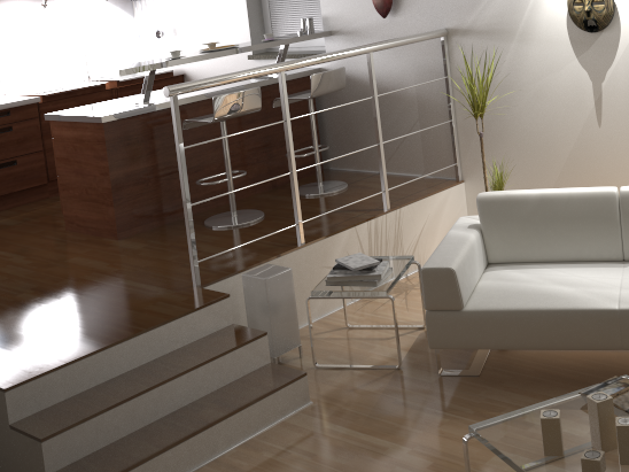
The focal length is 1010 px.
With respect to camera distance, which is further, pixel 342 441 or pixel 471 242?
pixel 471 242

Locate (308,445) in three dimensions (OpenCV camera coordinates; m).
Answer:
(-0.02, 0.87, 4.60)

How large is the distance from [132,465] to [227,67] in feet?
15.2

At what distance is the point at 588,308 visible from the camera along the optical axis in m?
4.60

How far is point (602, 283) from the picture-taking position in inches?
189

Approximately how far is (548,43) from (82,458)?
3571 millimetres

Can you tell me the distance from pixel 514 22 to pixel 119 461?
3546 mm

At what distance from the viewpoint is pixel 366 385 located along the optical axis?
201 inches

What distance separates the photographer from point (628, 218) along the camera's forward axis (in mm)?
5028

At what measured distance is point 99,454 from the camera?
4.45 m

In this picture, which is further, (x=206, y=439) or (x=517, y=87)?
(x=517, y=87)

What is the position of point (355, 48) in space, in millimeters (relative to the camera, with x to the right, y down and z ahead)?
(243, -1121, 6040)

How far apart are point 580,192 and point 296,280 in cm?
170

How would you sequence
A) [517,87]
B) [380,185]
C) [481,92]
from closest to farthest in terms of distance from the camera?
[481,92]
[517,87]
[380,185]

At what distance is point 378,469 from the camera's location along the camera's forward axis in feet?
14.2

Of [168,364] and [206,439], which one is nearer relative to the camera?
[206,439]

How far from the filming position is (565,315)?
15.2 ft

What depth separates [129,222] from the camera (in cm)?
659

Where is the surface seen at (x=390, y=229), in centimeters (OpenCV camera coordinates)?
(48, -4, 642)

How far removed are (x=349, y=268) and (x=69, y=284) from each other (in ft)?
5.24

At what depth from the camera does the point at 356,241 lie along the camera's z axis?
20.4ft

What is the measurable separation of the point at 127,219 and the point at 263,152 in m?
1.19

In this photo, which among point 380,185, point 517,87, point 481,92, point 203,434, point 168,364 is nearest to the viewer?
point 203,434
